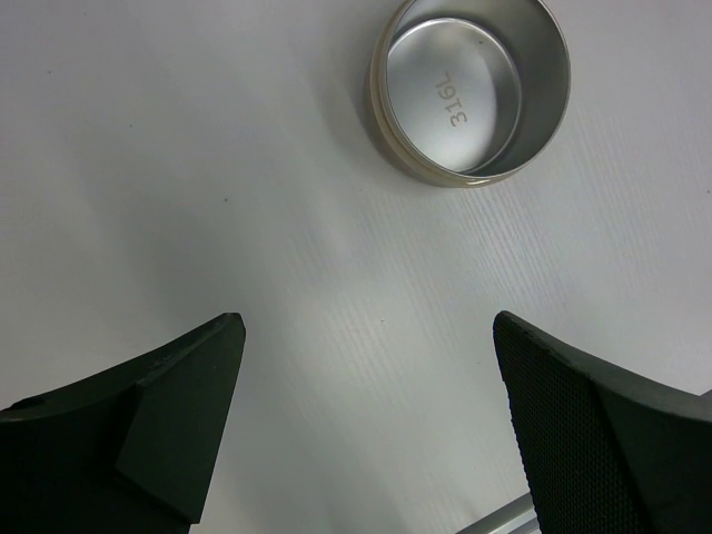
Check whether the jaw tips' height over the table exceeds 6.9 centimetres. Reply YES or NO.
YES

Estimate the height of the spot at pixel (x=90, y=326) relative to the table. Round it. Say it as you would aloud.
Zero centimetres

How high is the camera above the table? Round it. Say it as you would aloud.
Twenty-nine centimetres

